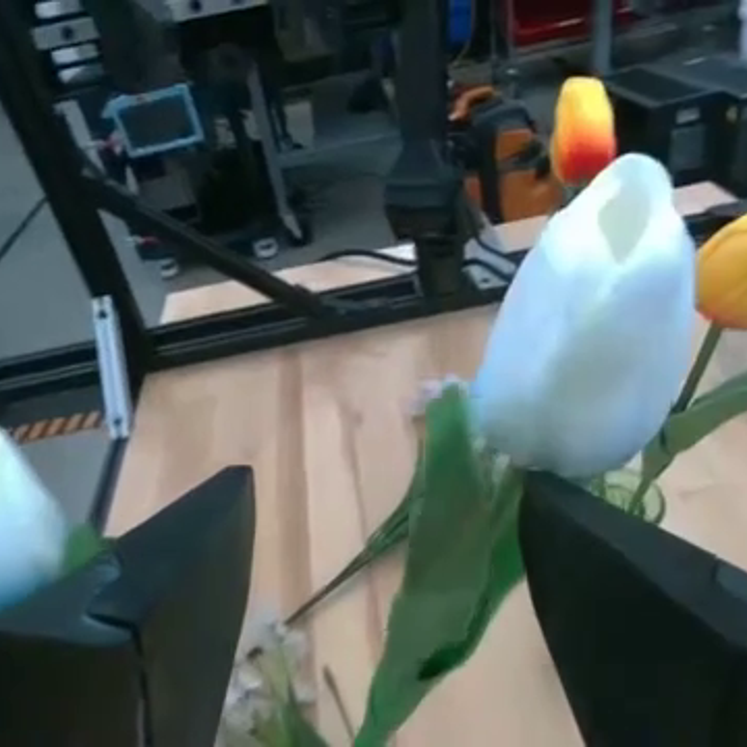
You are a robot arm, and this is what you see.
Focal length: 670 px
Judged by distance to the camera, the white tulip located at 586,360 versus the orange tulip located at 582,127 is closer.
The way the white tulip located at 586,360 must go, vertically in the frame, to land at the orange tulip located at 582,127 is up.
To line up with the gripper, the white tulip located at 586,360 should be shifted sideways, as seen in the image, to the left.
Best lateral move for the gripper to clear the orange tulip located at 582,127: left.
